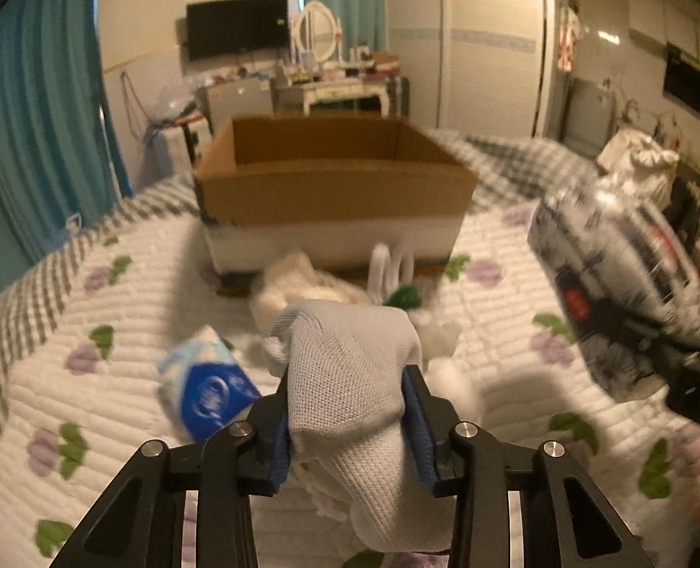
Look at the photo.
The distance between the lens and the knitted grey sock at pixel (354,383) is 9.3 centimetres.
The matt cardboard box at pixel (334,183) sits 20.4 centimetres from the camera.
The distance from the knitted grey sock at pixel (354,383) to the spot at pixel (421,51) is 274.0 centimetres.
